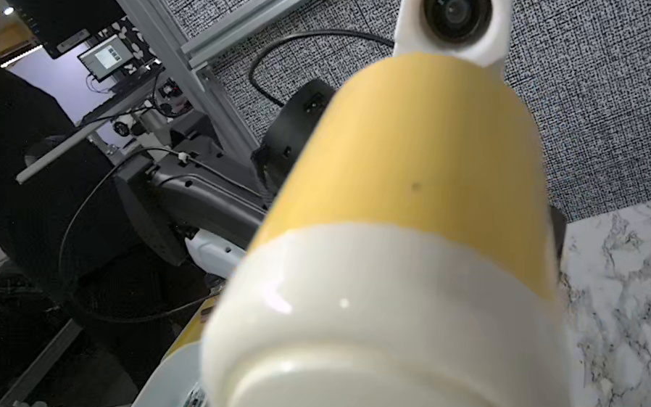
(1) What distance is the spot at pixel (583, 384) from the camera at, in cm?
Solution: 42.7 cm, roughly.
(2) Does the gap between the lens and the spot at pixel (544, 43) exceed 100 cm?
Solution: No.
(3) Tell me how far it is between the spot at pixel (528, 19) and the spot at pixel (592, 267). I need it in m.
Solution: Around 0.276 m, point to point.
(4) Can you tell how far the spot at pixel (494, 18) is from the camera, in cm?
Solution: It's 13.4 cm away.
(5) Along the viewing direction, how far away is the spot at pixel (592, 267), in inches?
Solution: It's 20.4 in away.
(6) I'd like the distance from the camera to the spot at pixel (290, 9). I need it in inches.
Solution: Somewhere near 23.5 in.
